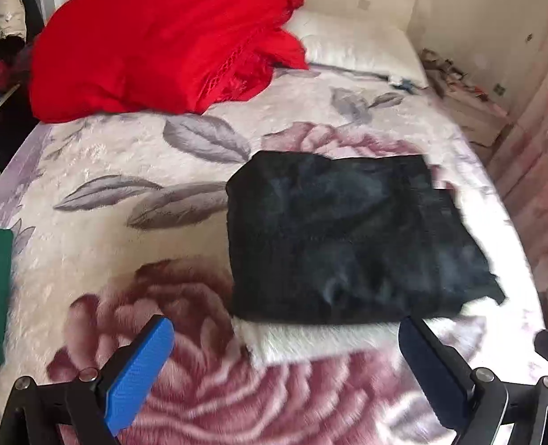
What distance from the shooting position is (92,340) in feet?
0.866

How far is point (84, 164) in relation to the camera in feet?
1.488

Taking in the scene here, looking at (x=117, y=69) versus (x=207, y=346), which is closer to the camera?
(x=207, y=346)

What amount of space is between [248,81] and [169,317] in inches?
23.25

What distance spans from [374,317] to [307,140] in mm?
402

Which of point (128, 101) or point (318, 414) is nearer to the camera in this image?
point (318, 414)

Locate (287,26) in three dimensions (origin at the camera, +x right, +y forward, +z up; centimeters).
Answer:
(3.6, 75.0, 66.8)

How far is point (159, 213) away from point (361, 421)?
0.397m

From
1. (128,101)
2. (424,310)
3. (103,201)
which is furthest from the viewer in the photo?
(128,101)

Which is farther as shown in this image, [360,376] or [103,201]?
[103,201]

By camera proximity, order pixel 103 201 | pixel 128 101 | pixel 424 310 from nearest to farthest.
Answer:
1. pixel 424 310
2. pixel 103 201
3. pixel 128 101

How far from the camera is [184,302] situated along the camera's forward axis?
0.313 metres

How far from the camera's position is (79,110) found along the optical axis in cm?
55.1

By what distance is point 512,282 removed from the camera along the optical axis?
384 millimetres

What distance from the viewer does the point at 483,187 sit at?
52.9cm

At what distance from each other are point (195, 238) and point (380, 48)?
908 mm

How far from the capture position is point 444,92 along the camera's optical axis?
0.844 meters

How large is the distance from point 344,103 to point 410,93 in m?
0.306

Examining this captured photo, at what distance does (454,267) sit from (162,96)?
640 millimetres

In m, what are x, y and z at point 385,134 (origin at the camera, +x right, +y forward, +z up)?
(0.260, 0.585, 0.212)

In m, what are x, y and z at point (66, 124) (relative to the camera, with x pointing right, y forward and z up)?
(-0.559, 0.542, 0.272)

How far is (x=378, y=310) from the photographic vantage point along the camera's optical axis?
0.223 metres

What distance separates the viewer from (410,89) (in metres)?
0.759
